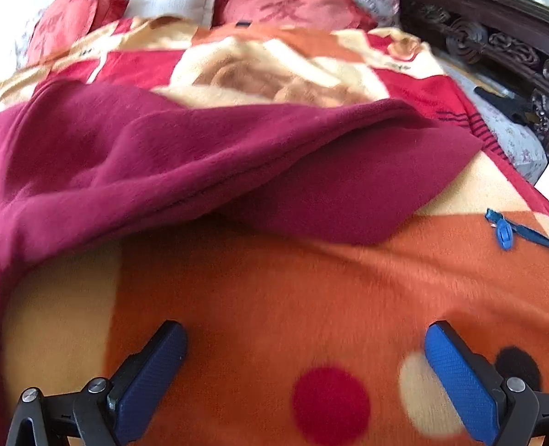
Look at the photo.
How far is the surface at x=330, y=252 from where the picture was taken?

around 11.8 centimeters

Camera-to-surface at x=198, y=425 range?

around 7.7 centimeters

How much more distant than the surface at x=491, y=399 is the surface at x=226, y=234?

around 7.8 centimeters

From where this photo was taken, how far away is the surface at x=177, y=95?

around 16.4 centimeters

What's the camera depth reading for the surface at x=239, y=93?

around 17.4 centimeters

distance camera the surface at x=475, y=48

around 57.5 centimeters

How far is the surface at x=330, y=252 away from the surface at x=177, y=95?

around 13.7 centimeters

